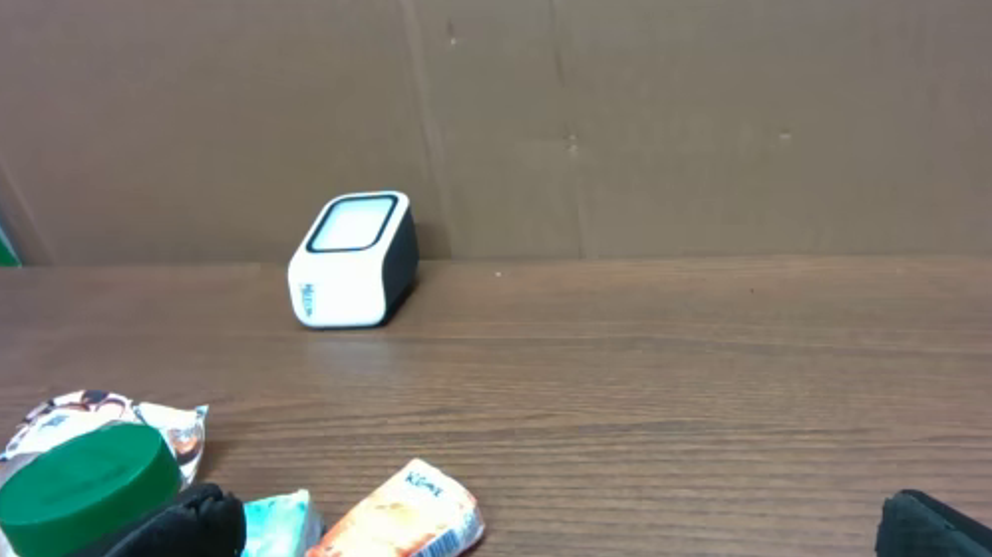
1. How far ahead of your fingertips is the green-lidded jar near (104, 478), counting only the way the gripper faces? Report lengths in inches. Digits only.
5.8
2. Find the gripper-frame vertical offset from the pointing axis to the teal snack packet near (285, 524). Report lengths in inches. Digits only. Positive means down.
6.7
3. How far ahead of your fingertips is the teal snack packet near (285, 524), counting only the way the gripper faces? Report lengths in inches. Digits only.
6.7
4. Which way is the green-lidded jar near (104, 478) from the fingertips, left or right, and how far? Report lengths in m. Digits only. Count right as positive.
-0.208
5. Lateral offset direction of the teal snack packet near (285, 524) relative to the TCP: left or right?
left
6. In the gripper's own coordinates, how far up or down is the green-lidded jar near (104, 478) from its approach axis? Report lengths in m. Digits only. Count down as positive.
0.124
